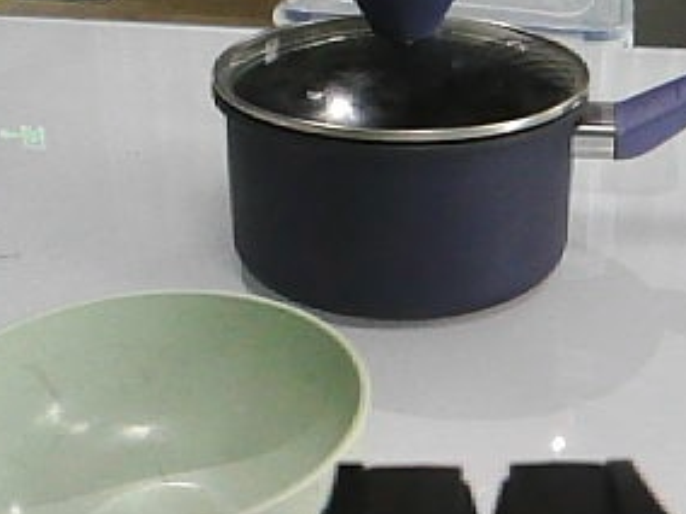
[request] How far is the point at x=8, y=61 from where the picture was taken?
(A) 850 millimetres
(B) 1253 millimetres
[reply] A
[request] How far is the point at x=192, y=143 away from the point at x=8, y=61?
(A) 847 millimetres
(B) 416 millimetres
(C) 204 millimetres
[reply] C
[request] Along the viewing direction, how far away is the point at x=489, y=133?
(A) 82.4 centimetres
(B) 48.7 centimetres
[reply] B
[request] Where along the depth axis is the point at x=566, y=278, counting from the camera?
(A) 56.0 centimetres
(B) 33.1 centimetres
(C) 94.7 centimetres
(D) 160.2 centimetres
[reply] A
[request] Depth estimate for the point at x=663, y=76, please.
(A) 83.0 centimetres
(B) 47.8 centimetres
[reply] A
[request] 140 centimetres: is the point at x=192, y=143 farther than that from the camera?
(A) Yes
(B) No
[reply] B
